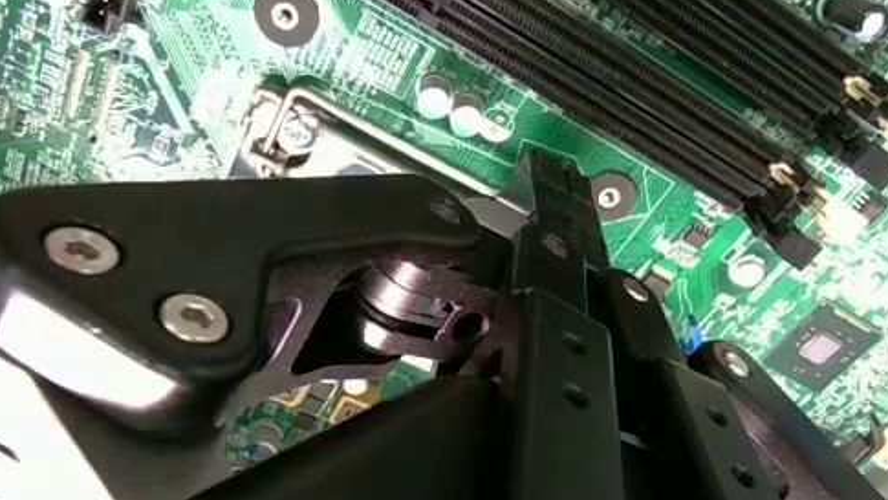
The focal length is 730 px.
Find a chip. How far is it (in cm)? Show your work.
Location: (832, 337)
Edges: (793, 378), (854, 317)
Size in pixels = √((854 − 793)² + (378 − 317)²) = 86 px
Physical size ≈ 2.2 cm
Depth = focal length × physical size / size in pixels = 730 × 2.2 / 86 = 18.7 cm
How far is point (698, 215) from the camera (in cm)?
16.2
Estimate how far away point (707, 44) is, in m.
0.134
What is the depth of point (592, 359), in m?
0.100
